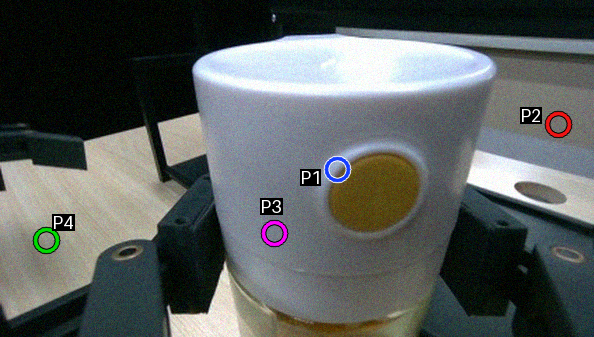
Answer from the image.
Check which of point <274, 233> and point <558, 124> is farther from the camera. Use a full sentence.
Comparing how far point <274, 233> and point <558, 124> are from the camera, the farther is point <558, 124>.

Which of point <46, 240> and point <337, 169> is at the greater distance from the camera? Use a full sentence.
In this photo, of point <46, 240> and point <337, 169>, the more distant one is point <46, 240>.

